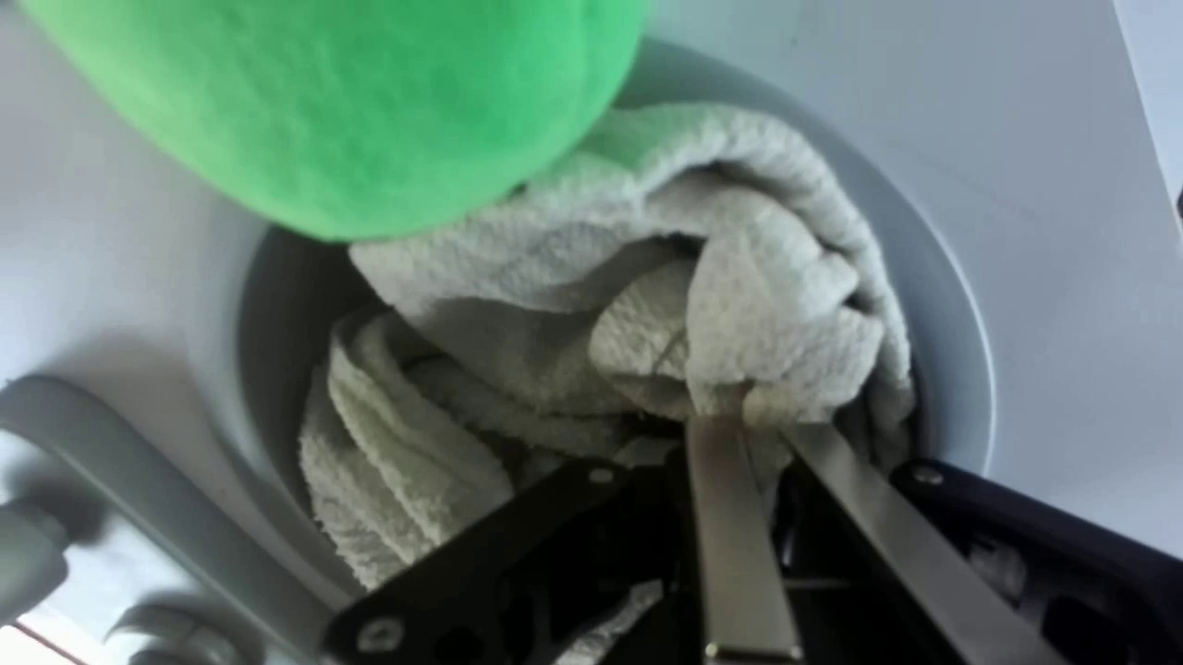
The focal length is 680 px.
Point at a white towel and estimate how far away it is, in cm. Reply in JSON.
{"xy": [663, 287], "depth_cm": 11.1}
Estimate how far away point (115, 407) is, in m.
0.160
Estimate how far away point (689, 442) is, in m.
0.115
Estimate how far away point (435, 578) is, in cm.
9.1
